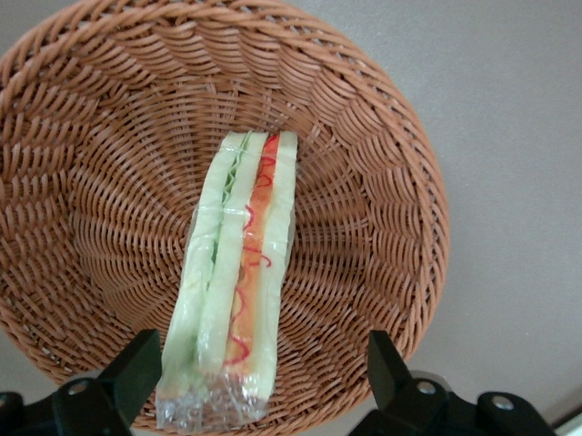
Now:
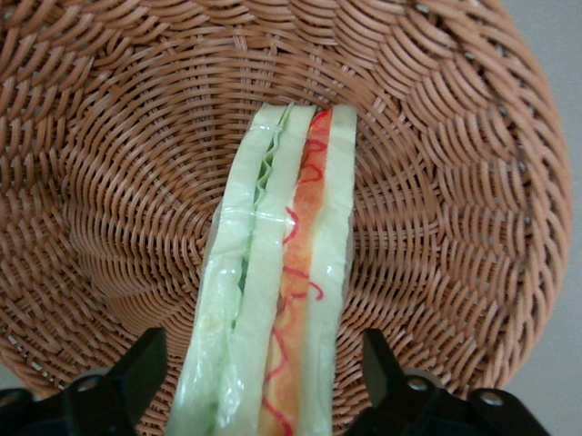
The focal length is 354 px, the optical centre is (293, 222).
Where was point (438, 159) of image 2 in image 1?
[362, 169]
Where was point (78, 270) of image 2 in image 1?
[80, 270]
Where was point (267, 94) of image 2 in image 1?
[232, 125]
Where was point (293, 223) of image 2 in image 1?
[249, 215]
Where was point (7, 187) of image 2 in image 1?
[27, 200]
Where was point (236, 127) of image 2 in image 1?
[209, 149]
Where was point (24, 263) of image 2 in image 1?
[36, 264]
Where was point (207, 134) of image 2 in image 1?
[187, 155]
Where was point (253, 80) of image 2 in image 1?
[221, 114]
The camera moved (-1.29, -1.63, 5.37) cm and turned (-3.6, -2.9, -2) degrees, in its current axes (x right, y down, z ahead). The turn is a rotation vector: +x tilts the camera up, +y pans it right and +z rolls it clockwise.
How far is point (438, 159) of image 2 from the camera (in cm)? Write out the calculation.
Same point in image 1: (362, 169)
Lens distortion: small
With the camera's turn undone = (362, 169) rotated by (3.6, 2.9, 2) degrees = (384, 148)
Shift in x = 384 - 438 = -54 px
Pixels from centre = 384 - 293 = 91 px
Depth = (focal length * move right - pixels from centre * move ahead) / shift = (354 * (-1.29) - 91 * 5.37) / (-54) = (-456.66 - 488.67) / (-54) = -945.33 / (-54) = 17.5 cm
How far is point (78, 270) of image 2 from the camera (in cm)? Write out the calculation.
Same point in image 1: (80, 270)
Lens distortion: small
With the camera's turn undone = (80, 270) rotated by (3.6, 2.9, 2) degrees = (104, 240)
Shift in y = 240 - 270 = -30 px
Pixels from centre = 240 - 222 = 18 px
Depth = (focal length * move down - pixels from centre * move ahead) / shift = (354 * (-1.63) - 18 * 5.37) / (-30) = (-577.02 - 96.66) / (-30) = -673.68 / (-30) = 22.5 cm
